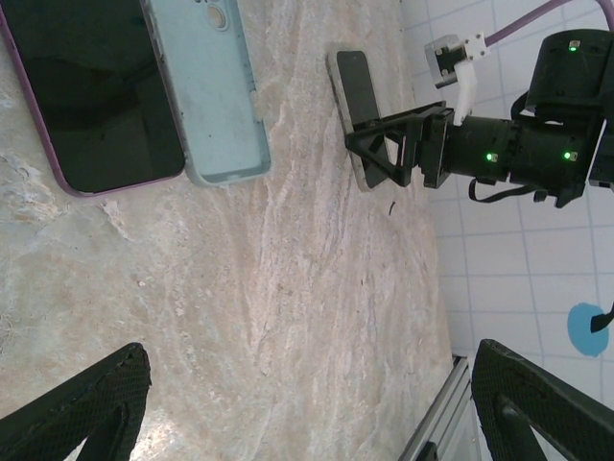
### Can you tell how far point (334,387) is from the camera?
0.344 m

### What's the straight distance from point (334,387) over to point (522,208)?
0.427 m

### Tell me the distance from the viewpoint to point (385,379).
0.423 m

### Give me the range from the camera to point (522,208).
0.578 m

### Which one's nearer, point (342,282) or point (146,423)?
point (146,423)

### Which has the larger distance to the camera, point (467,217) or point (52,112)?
point (467,217)

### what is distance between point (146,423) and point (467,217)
0.570 m

